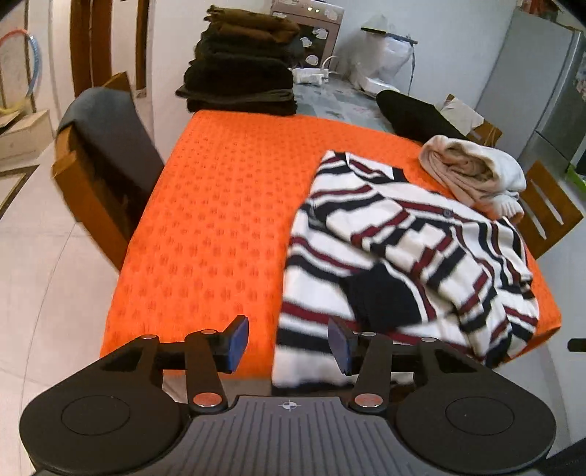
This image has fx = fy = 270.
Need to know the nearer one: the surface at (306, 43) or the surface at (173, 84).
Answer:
surface at (306, 43)
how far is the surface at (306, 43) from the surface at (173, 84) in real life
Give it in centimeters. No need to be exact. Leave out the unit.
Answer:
68
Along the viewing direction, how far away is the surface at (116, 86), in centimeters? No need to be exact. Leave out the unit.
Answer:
39
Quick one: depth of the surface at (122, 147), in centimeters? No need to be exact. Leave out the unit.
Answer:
36
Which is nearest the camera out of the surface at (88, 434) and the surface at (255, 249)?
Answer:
surface at (88, 434)
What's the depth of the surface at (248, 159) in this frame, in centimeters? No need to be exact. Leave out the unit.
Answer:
45
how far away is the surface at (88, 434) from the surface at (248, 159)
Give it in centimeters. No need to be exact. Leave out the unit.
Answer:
46
